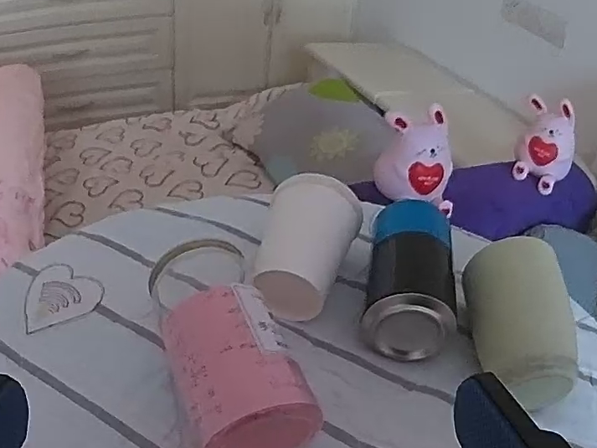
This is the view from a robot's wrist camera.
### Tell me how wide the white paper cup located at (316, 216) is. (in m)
0.058 meters

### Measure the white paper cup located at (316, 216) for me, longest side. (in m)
0.110 meters

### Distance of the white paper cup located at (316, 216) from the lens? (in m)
0.363 meters

